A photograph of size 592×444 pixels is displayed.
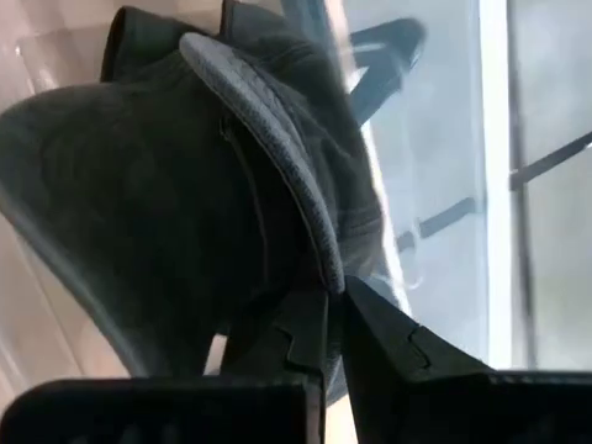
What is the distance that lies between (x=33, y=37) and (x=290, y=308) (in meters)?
0.235

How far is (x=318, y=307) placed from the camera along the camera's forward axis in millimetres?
83

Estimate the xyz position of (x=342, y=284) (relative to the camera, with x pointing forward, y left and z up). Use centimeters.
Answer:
(9.7, -1.1, -1.5)

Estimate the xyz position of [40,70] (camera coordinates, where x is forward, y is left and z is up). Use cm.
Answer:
(22.7, 14.6, 8.6)

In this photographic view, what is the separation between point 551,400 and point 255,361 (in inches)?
1.59

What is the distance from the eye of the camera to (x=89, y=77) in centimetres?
23.9

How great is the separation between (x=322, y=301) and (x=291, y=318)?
1.1cm

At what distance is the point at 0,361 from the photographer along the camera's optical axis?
25.9 cm

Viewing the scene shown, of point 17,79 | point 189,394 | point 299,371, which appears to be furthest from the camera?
point 17,79

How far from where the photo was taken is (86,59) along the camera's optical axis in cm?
23.6

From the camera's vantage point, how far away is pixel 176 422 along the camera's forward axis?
0.035 metres

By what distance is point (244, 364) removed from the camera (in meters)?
0.060

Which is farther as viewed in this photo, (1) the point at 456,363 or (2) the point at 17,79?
(2) the point at 17,79

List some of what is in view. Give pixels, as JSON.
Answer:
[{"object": "hat", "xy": [144, 210]}]

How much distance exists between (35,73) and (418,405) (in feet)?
0.863

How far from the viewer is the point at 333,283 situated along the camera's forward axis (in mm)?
97

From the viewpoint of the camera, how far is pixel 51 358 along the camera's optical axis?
10.75 inches

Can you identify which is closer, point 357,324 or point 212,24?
point 357,324
